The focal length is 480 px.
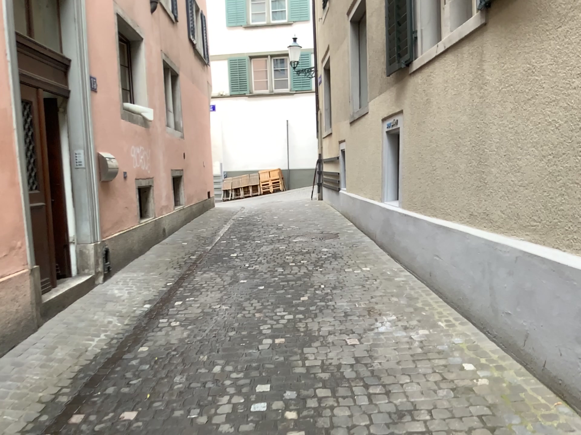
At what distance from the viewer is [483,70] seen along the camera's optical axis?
356cm

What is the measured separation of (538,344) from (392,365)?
2.90 ft

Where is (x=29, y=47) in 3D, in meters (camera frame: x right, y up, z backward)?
(-2.25, 1.49, -4.22)

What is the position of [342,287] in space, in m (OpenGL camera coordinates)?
(0.59, -0.73, -4.98)

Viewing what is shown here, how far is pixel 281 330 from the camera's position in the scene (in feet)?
12.8

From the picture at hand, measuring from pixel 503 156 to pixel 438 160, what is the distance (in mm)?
1282

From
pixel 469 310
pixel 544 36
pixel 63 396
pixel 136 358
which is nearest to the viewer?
pixel 544 36

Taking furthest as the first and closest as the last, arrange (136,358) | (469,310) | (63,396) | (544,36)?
(469,310) > (136,358) > (63,396) > (544,36)

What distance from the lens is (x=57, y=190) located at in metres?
4.78

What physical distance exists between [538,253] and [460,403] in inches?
39.6

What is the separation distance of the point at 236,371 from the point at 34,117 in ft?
9.49

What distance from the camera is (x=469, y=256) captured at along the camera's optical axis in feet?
12.6

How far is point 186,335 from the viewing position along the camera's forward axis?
3.94 metres

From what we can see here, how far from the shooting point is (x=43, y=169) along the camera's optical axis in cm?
447

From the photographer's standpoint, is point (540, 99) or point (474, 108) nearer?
point (540, 99)

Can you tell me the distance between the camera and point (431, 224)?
4.73m

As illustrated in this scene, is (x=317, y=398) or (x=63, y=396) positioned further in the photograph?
(x=63, y=396)

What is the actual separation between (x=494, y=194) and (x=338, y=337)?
5.13ft

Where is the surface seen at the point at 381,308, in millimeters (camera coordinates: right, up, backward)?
(854, -809, -4297)

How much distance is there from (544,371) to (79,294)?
13.6 ft

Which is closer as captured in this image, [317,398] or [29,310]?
[317,398]

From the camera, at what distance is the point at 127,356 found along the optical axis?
359 cm

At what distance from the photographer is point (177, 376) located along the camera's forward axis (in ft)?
10.6
